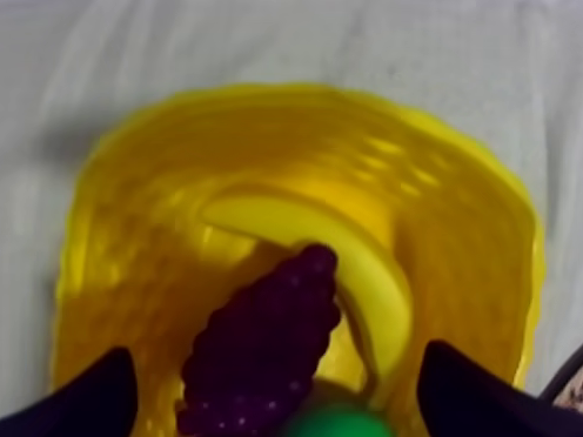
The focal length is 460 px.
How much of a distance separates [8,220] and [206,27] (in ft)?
0.655

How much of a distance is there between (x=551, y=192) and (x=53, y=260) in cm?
34.1

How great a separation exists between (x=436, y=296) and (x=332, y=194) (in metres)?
0.078

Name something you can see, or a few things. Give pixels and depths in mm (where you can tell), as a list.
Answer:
- green fruit (339, 423)
- banana (344, 262): 241 mm
- yellow basket (168, 150): 203 mm

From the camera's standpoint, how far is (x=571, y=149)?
0.869ft

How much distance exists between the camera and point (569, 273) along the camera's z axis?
262mm

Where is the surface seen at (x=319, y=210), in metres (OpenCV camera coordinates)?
(0.015, -0.004, 0.243)

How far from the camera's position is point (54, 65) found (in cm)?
29.4

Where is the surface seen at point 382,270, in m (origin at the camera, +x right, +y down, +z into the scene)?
(0.049, 0.028, 0.241)

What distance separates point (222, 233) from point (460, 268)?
12.9 centimetres

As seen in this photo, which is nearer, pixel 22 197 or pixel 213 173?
pixel 213 173

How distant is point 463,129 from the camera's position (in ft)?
0.883

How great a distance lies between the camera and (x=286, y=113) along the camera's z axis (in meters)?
0.191

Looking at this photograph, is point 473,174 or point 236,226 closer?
point 473,174

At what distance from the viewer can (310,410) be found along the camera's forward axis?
0.233 meters

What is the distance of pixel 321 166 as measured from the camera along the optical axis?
230 millimetres

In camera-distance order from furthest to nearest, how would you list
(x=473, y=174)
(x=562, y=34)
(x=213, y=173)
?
(x=562, y=34) > (x=213, y=173) > (x=473, y=174)

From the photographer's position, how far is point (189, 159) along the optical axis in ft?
0.702
